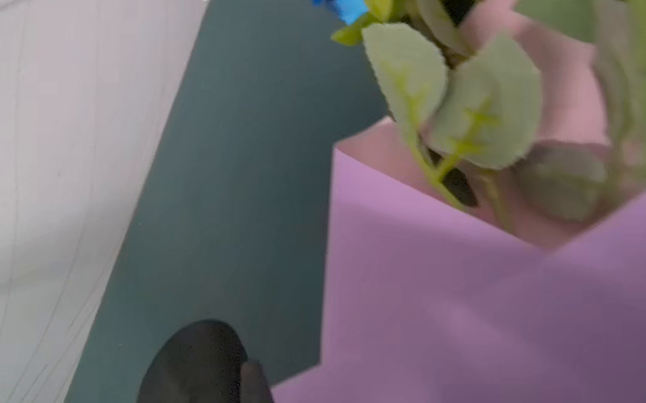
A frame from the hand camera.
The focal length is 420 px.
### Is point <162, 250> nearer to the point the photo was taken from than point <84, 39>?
Yep

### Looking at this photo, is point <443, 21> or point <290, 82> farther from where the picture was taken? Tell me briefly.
Probably point <290, 82>.

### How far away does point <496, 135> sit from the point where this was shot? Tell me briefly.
12.1 cm.

